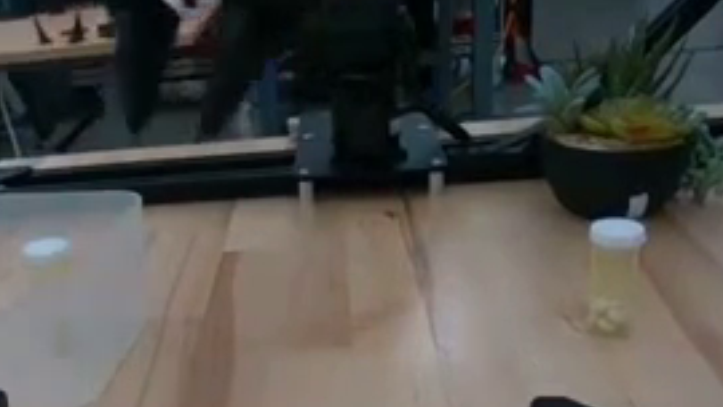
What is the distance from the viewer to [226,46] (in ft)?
1.258

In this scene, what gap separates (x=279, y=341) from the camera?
20.13 inches

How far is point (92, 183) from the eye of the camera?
2.587 feet

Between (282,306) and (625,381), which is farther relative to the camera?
(282,306)

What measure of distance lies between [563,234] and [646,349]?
16.2 cm

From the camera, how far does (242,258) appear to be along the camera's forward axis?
0.634 metres

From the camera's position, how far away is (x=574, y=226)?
65.5 cm

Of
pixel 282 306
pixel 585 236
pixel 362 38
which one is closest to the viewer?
pixel 282 306

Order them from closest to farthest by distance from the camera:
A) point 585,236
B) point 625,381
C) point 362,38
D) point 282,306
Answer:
point 625,381, point 282,306, point 585,236, point 362,38

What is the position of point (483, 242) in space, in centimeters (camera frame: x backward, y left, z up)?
(-63.7, -8.3, -2.9)

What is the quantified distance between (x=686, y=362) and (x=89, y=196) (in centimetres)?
35.5

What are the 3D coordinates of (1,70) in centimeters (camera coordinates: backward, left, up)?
(-212.1, 91.3, 34.2)

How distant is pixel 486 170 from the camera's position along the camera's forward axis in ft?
2.474

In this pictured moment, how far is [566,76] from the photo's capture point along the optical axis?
0.676 m

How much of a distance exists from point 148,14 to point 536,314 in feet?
0.926

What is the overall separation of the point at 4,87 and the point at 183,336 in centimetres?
289.9

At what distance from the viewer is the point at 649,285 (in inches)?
22.13

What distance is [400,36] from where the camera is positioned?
0.700 m

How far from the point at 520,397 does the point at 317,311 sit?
14.7 cm

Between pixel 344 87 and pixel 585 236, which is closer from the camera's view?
pixel 585 236

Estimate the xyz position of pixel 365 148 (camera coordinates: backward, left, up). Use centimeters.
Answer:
(-73.9, 0.0, 4.4)

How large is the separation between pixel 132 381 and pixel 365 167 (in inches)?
12.92

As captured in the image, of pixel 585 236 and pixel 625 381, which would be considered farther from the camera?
pixel 585 236
